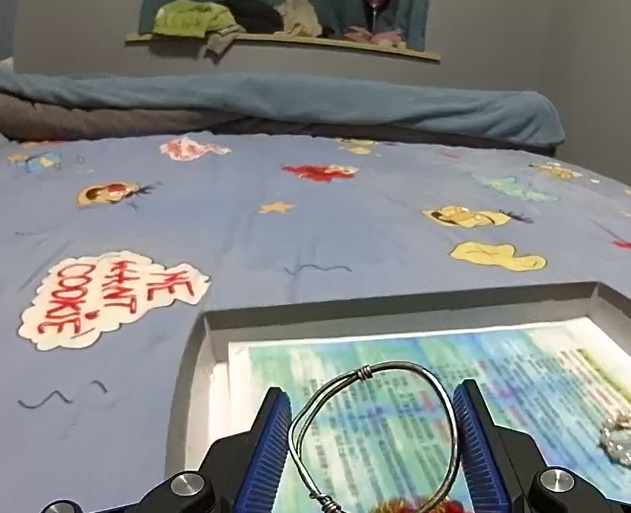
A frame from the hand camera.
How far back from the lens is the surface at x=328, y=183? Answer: ~68.6 cm.
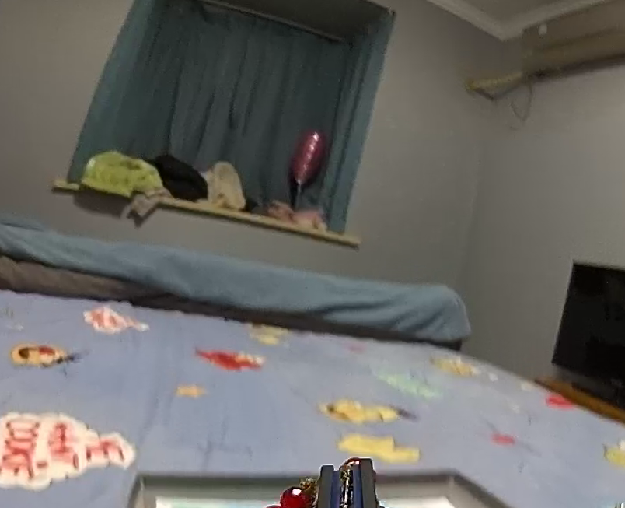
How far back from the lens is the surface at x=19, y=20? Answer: ~195.1 cm.
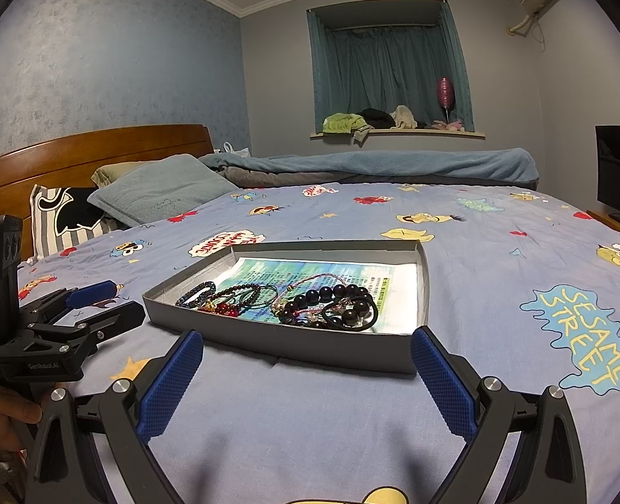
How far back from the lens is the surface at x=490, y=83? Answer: ~151.2 cm.
